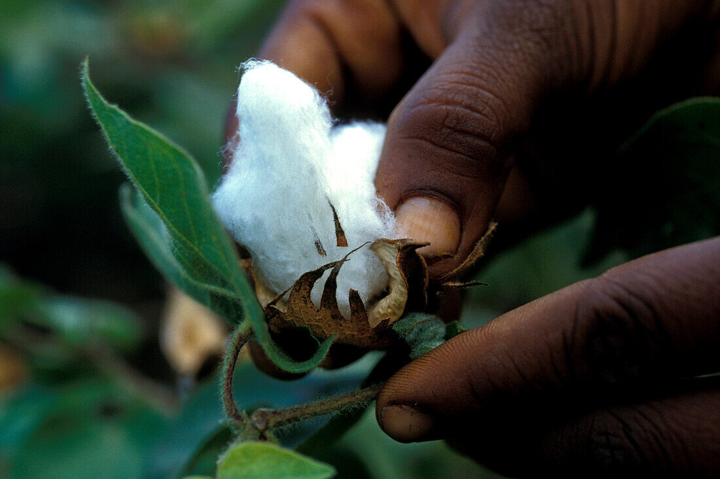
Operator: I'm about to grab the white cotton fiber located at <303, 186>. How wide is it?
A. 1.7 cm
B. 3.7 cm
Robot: B
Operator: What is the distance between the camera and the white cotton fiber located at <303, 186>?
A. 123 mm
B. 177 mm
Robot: B
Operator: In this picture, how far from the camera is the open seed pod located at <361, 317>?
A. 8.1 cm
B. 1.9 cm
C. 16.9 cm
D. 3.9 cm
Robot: C
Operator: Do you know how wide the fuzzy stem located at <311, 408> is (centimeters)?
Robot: 0.3 cm
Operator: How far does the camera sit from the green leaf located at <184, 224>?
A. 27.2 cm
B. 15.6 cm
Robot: B
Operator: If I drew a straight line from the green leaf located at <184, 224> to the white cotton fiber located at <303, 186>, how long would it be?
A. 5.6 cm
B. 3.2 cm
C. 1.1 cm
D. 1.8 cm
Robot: B
